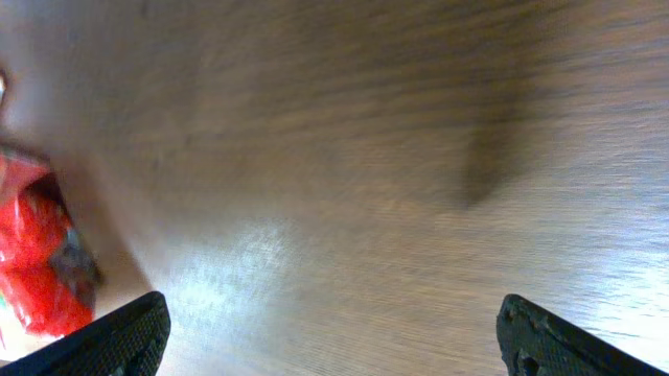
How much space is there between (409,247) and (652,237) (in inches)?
2.92

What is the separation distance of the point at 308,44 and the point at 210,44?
5.0 centimetres

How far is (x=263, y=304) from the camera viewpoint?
19.6 cm

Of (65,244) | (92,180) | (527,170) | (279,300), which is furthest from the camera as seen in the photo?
(65,244)

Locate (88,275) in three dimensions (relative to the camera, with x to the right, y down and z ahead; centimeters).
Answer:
(-20.7, 7.5, 28.6)

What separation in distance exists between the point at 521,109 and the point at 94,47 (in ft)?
0.695

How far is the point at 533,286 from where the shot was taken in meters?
0.119

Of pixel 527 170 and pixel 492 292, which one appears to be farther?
pixel 492 292

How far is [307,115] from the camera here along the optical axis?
0.451 feet

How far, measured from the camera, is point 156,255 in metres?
0.234

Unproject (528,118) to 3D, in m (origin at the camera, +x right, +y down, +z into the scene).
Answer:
(0.060, -0.021, 0.102)

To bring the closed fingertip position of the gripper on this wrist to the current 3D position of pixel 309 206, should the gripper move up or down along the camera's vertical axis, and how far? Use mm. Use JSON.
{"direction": "up", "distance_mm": 26}

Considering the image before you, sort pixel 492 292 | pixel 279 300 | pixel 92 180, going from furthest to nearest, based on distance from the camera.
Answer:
pixel 92 180 → pixel 279 300 → pixel 492 292

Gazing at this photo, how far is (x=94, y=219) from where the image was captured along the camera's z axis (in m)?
0.258

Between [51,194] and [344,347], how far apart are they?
270 mm

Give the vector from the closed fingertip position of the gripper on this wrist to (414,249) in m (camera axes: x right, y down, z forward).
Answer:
(0.034, -0.010, 0.042)

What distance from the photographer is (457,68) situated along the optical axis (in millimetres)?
106

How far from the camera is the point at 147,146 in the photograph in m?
0.194

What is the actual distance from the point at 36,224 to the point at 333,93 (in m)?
0.244

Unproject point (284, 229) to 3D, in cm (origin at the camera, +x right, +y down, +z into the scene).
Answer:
(-2.3, 2.1, 16.7)

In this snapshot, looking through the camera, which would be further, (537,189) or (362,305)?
(362,305)

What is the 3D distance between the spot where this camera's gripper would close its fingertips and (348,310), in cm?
7.6

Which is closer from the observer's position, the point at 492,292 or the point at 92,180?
the point at 492,292

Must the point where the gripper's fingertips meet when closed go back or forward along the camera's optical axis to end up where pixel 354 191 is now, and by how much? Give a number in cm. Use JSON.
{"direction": "forward", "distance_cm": 4.5}

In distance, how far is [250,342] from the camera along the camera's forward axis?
218 millimetres

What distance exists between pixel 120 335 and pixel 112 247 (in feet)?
0.741

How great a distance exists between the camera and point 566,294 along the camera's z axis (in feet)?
0.377
